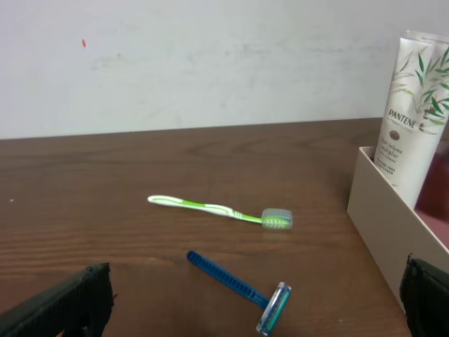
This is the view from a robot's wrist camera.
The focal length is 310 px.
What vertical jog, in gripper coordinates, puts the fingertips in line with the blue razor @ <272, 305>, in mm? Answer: The up/down offset of the blue razor @ <272, 305> from the tool axis, in the gripper's frame, is 146 mm down.
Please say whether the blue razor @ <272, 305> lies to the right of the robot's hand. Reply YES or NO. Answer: YES.
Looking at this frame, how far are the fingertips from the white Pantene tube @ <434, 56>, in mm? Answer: Approximately 257 mm.
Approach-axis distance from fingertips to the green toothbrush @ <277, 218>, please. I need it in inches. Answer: The green toothbrush @ <277, 218> is 8.8 in ahead.
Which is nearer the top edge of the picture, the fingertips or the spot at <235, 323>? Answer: The fingertips are nearer the top of the picture than the spot at <235, 323>.
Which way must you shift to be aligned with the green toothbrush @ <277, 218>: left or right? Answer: It's right for the green toothbrush @ <277, 218>.
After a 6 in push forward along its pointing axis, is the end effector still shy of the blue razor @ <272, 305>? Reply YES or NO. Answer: NO.
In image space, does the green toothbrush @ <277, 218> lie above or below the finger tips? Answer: In the 2D image, the green toothbrush @ <277, 218> is above the finger tips.
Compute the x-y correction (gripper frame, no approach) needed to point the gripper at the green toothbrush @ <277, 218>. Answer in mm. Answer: Shift 31 mm to the right and 136 mm down.
